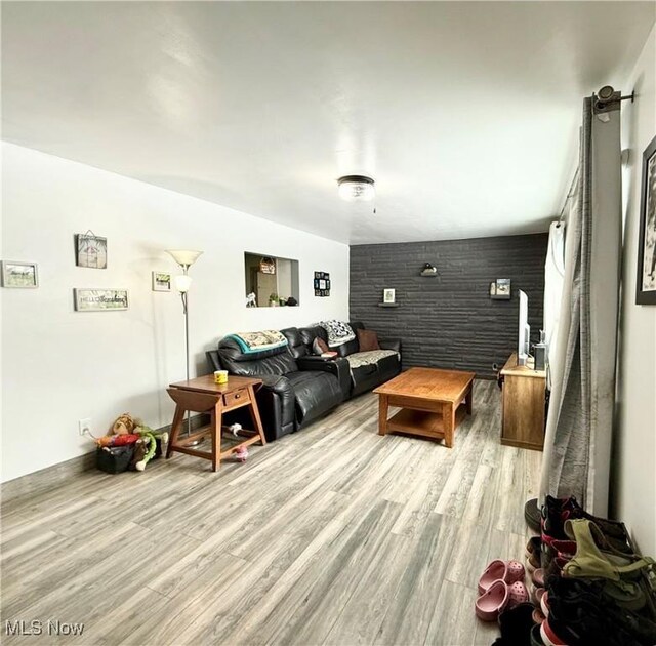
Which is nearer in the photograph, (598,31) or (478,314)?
(598,31)

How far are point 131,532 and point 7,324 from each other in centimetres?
148

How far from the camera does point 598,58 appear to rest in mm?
1482

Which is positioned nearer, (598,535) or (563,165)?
(598,535)

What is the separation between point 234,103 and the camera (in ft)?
5.91

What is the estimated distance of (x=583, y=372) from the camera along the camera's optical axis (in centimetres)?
169

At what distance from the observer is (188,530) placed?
80.6 inches

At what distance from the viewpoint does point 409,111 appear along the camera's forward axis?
6.15ft

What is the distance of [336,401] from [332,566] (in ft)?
7.70

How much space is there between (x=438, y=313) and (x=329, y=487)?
415 cm

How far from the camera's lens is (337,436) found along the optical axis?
3488 millimetres

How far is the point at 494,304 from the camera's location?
18.6 feet

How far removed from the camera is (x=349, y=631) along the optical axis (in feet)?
4.68

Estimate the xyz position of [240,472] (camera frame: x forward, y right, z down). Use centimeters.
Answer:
(275, -65, 111)

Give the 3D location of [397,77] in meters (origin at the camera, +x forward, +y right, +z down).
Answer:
(1.59, 0.30, -1.06)

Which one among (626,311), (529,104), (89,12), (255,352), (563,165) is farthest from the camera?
(255,352)

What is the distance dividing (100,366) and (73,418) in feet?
1.32

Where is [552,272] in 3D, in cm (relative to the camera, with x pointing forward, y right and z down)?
(388, 237, -53)

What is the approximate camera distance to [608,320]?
1625 mm

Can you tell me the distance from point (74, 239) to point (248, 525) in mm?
2275

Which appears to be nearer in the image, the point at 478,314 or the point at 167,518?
the point at 167,518

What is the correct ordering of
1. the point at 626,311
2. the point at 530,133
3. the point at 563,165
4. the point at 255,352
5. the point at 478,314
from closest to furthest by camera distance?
the point at 626,311
the point at 530,133
the point at 563,165
the point at 255,352
the point at 478,314

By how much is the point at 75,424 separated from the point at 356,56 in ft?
9.45
